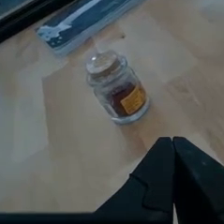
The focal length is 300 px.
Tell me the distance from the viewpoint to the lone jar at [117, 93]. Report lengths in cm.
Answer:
It's roughly 26.1 centimeters from the lens.
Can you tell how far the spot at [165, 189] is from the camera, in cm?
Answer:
Roughly 6.6 centimeters from the viewpoint.
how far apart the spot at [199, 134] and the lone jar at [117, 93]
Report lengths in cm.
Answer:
Roughly 7.7 centimeters.
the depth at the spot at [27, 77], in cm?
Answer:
Depth: 44.9 centimeters.
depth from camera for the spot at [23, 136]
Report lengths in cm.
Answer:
34.9 centimeters, roughly.
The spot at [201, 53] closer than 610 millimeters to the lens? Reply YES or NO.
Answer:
YES
